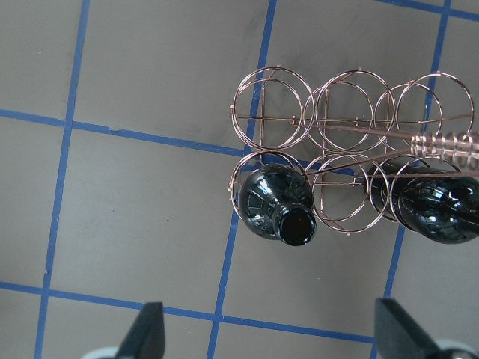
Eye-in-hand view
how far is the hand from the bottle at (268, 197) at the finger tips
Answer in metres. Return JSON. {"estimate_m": 0.151}
